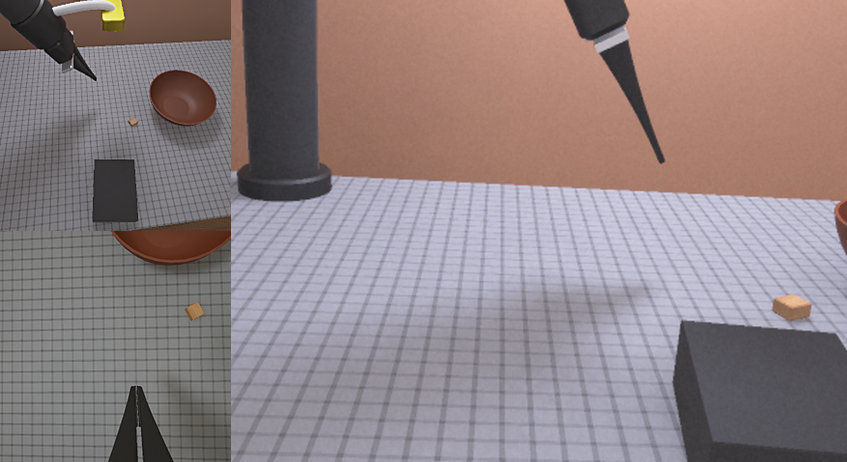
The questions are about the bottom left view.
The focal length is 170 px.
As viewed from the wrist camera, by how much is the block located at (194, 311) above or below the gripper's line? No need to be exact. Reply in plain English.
The up/down offset of the block located at (194, 311) from the tool axis, in the gripper's own frame, is 43 millimeters up.
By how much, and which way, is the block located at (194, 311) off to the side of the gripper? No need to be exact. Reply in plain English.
The lateral move that lines the hand up with the block located at (194, 311) is 85 millimeters right.
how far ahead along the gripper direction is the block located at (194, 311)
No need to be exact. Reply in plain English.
The remaining forward travel before the fingers are even with the block located at (194, 311) is 108 millimeters.
